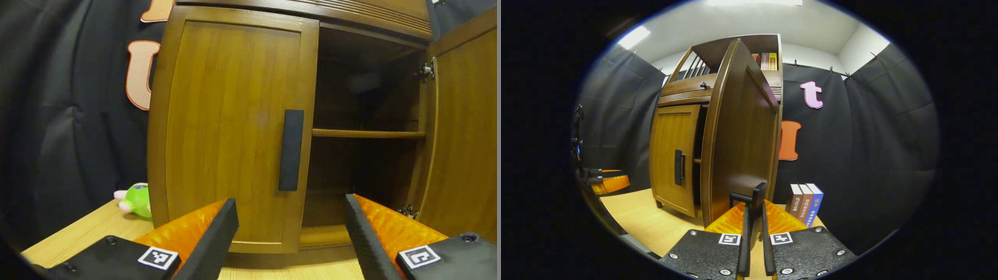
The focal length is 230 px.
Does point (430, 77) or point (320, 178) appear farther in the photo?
point (320, 178)

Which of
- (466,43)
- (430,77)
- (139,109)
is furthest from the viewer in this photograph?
(139,109)

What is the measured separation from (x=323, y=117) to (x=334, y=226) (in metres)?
0.417

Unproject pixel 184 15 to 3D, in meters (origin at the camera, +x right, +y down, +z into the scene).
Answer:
(-0.122, -0.232, 0.329)

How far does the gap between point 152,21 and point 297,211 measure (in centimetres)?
92.6

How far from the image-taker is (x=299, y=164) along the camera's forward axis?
0.349 meters

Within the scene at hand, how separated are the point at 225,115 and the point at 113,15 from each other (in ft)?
2.927

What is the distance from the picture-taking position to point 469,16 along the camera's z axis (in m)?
0.606

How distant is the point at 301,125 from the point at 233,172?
0.144 metres

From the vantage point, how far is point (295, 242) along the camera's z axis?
420 mm

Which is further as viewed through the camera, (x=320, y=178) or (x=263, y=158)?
(x=320, y=178)

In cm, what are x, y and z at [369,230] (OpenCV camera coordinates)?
(6.0, 5.9, 10.2)

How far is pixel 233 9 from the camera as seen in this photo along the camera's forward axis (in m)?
0.332

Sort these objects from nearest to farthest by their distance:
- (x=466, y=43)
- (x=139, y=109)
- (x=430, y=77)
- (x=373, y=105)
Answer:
1. (x=466, y=43)
2. (x=430, y=77)
3. (x=373, y=105)
4. (x=139, y=109)

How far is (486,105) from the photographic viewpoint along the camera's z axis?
207 mm

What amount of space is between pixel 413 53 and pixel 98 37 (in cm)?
114.0

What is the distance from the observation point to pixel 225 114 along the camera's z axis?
1.187 ft

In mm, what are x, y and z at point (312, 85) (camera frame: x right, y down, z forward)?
(106, -101, 356)

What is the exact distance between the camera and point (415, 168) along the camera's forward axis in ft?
1.374

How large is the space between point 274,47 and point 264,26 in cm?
4.6

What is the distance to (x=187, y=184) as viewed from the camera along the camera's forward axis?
0.382m

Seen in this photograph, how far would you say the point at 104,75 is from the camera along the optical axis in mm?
818

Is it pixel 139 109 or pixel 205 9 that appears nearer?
pixel 205 9
